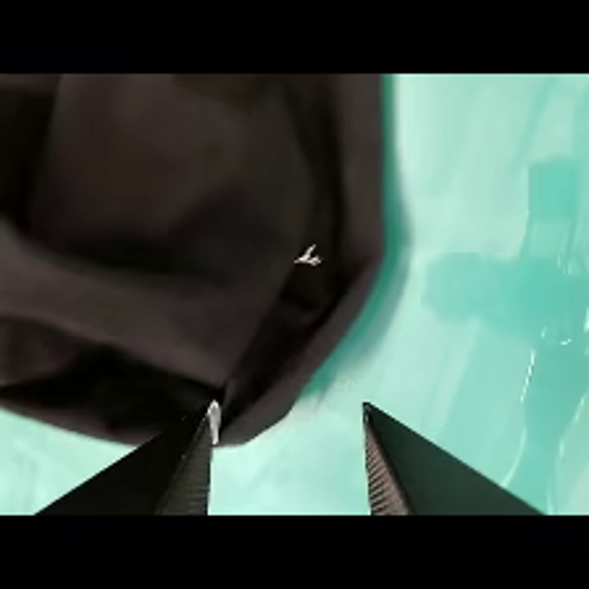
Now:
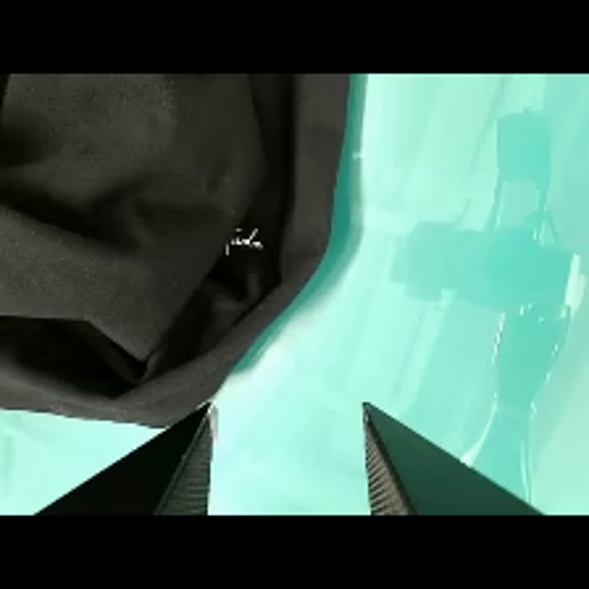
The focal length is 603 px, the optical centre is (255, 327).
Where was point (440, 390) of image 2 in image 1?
[467, 425]
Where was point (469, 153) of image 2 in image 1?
[500, 195]
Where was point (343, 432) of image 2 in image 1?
hidden
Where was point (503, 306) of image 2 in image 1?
[532, 344]
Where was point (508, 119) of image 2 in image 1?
[539, 164]
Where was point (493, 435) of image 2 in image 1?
[519, 473]
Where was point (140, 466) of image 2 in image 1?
on the gripper
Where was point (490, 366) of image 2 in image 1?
[518, 403]
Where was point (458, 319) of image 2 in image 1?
[487, 355]
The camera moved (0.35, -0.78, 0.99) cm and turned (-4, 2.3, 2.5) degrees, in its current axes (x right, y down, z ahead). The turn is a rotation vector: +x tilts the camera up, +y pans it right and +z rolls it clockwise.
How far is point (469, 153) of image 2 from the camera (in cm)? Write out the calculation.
Match in image 1: (500, 195)
Lens distortion: small
Corrected for the turn = (500, 195) rotated by (4, -2.3, -2.5) degrees = (470, 142)
Disparity in y = 142 - 153 = -11 px
Pixels from centre = 142 - 327 = -185 px
Depth = (focal length × move down - pixels from centre × move ahead) / disparity = (603 × (-0.78) - (-185) × 0.99) / (-11) = (-470.34 - (-183.15)) / (-11) = -287.19 / (-11) = 26.1 cm
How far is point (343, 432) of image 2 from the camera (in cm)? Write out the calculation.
Match in image 1: hidden, so can't triangulate
Estimated depth ≈ 31.6 cm
